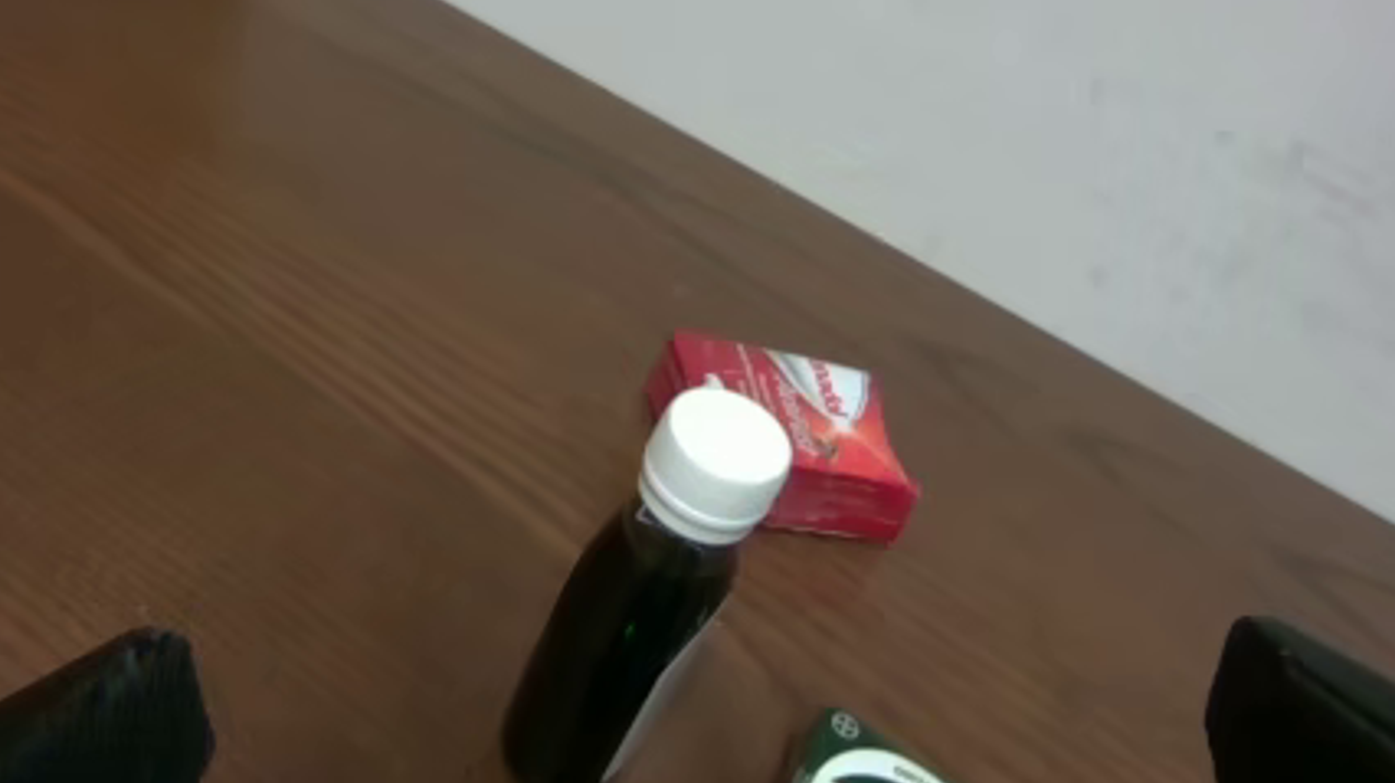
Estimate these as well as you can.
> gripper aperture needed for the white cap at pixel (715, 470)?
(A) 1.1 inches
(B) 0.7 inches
(A)
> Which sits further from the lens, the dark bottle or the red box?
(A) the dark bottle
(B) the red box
(B)
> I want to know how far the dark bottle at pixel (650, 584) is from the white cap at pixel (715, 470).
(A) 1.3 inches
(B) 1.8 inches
(A)
